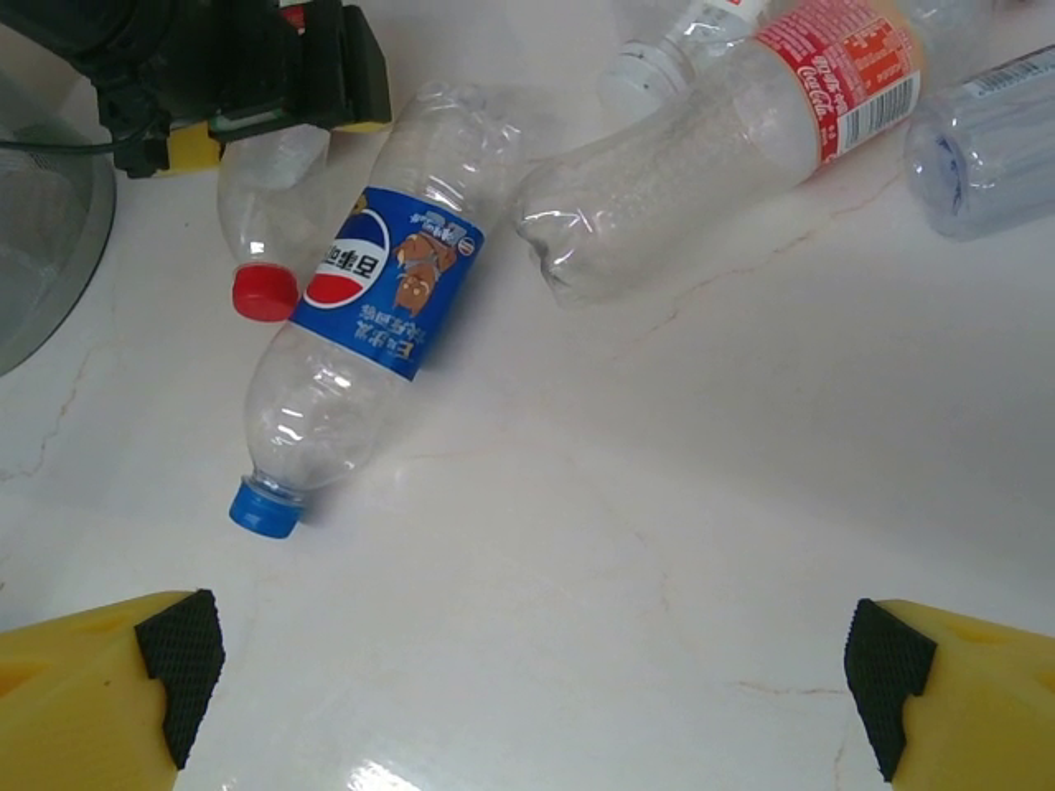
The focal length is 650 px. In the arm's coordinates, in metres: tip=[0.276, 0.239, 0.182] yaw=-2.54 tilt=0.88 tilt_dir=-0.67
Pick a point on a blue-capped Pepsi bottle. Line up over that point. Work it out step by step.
Blue-capped Pepsi bottle: pixel (371, 313)
Where the gripper would land: (677, 635)
Error right in the image ≈ -0.116 m
Error up in the image ≈ 0.131 m
Image right, in the arm's axes = (cos(yaw), sin(yaw)) = (cos(-2.54), sin(-2.54)) = (-0.824, -0.566)
Image up, in the arm's axes = (-sin(yaw), cos(yaw)) = (0.566, -0.824)
Move = error right · image right + error up · image up = -0.116 · (-0.824, -0.566) + 0.131 · (0.566, -0.824) = (0.170, -0.042) m
Goal = tip + move = (0.276, 0.239) + (0.170, -0.042) = (0.446, 0.197) m
Length of the move = √(0.170² + (-0.042)²) = 0.175 m
Lined up before moving (within 0.02 m)? 0.175 ≥ 0.02, so no
